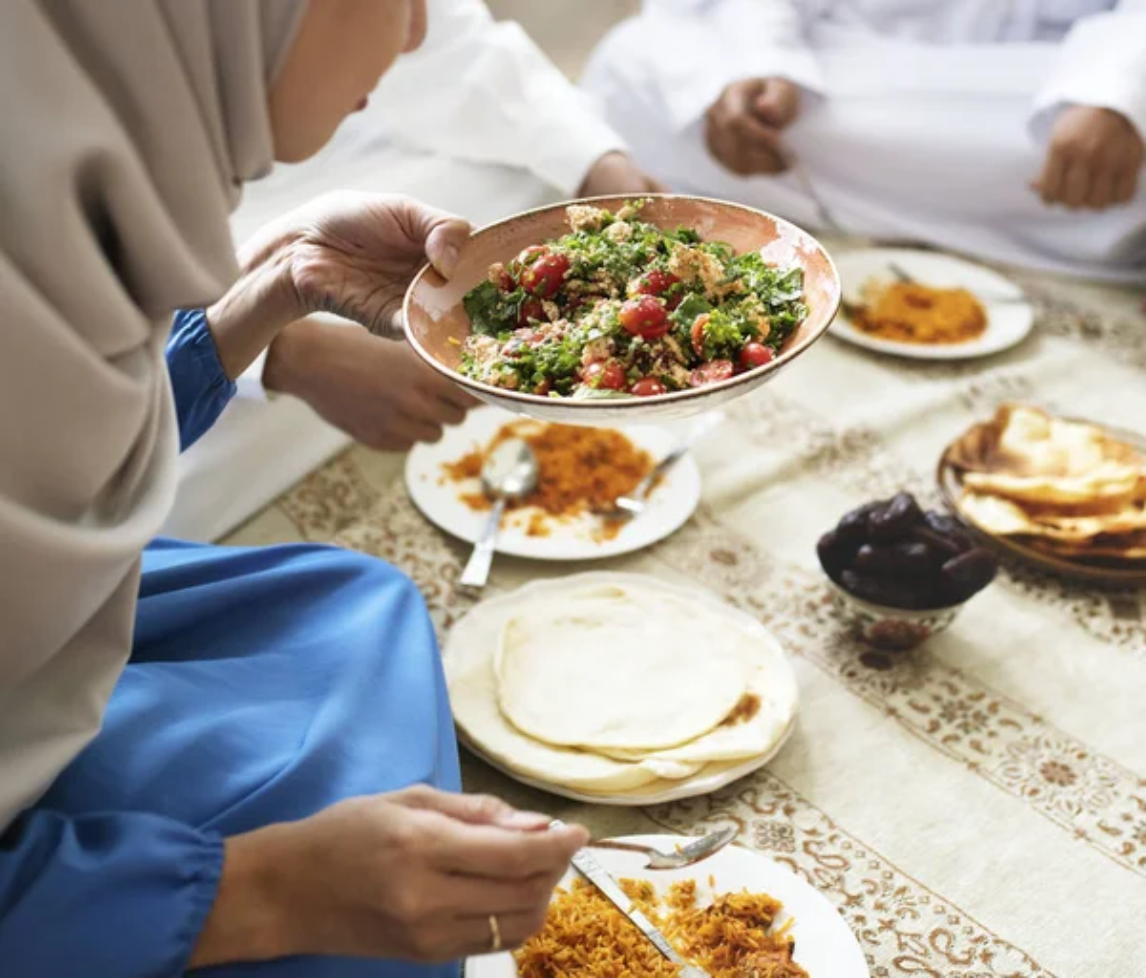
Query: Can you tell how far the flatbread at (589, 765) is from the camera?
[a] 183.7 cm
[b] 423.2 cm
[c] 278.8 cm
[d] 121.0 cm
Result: d
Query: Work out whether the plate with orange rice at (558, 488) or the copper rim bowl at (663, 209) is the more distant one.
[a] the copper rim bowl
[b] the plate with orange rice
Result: b
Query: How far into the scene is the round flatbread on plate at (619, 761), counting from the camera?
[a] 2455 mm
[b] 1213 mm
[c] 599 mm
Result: b
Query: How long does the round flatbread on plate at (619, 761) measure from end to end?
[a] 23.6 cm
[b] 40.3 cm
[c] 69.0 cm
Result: a
